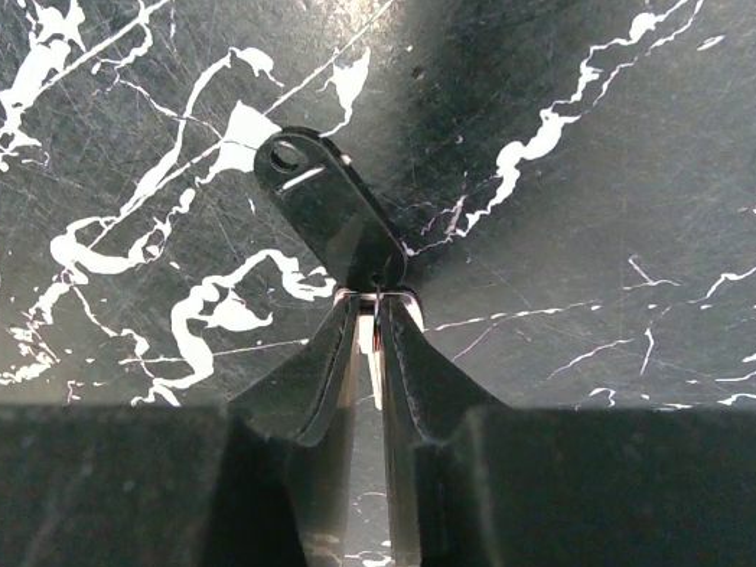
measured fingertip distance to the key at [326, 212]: 2.9cm.
